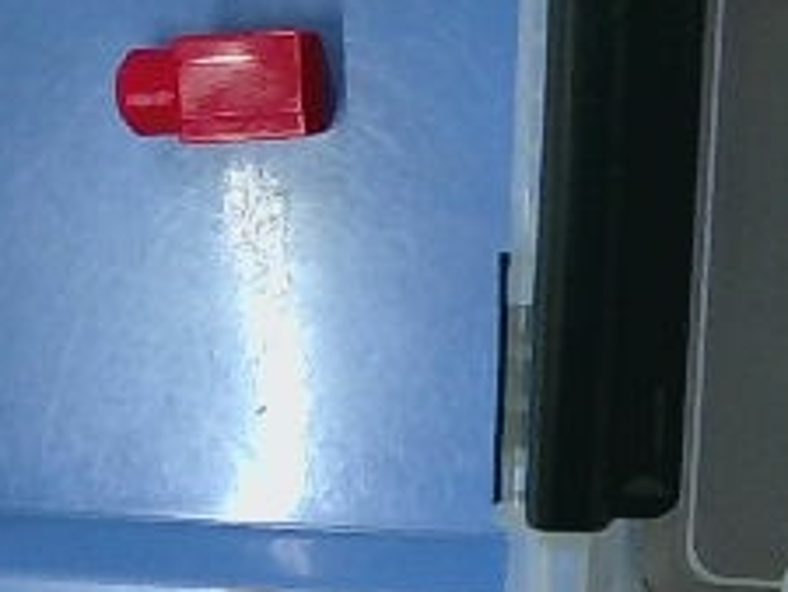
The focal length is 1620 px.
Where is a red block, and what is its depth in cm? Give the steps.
Position in the image: (225, 85)
Endpoints: (117, 95), (327, 80)
Span in the image = √((327 - 117)² + (95 - 80)²) = 211 px
Physical span ≈ 6.1 cm
Distance = focal length · physical span / span in the image = 1620 · 6.1 / 211 = 46.8 cm
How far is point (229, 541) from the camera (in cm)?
50.9
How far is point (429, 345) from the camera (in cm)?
50.3
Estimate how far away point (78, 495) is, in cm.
51.3
